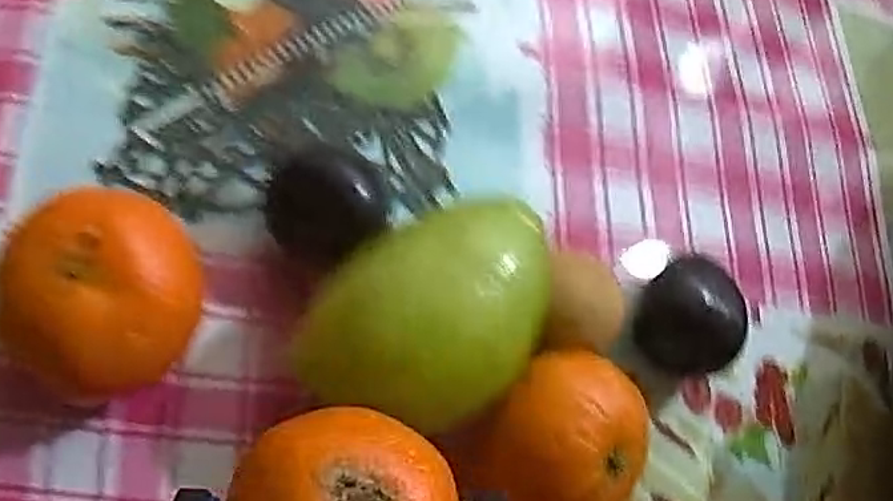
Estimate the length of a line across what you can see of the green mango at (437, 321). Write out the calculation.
Actual size ~ 3.6 cm
Edges: (371, 241), (498, 395)
Size in pixels = sqrt((498 - 371)**2 + (395 - 241)**2) = 200 px
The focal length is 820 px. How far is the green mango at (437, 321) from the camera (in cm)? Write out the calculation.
Distance from the camera = focal length * actual size / size in pixels = 820 * 3.6 / 200 = 14.8 cm
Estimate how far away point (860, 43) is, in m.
0.24
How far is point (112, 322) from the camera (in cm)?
13.5
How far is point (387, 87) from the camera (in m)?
0.19
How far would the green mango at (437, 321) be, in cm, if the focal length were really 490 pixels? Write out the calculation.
Distance from the camera = focal length * actual size / size in pixels = 490 * 3.6 / 200 = 8.8 cm
